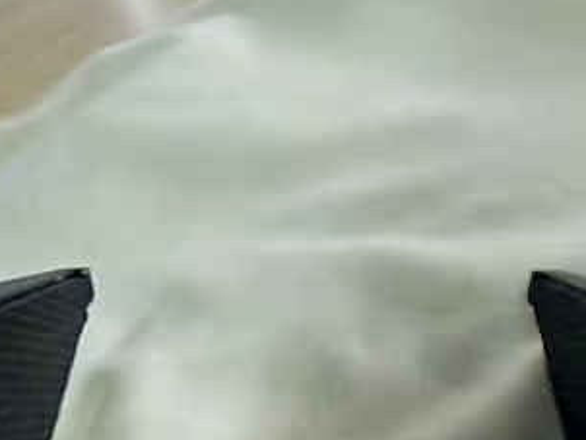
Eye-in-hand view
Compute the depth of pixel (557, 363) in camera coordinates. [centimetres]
8.7 cm
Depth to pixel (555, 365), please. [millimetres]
87 mm
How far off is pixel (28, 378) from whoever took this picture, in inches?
3.2 in
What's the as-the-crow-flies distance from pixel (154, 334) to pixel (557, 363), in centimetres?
8.0 cm
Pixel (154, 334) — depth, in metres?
0.127 m
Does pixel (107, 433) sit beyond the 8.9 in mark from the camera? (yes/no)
no
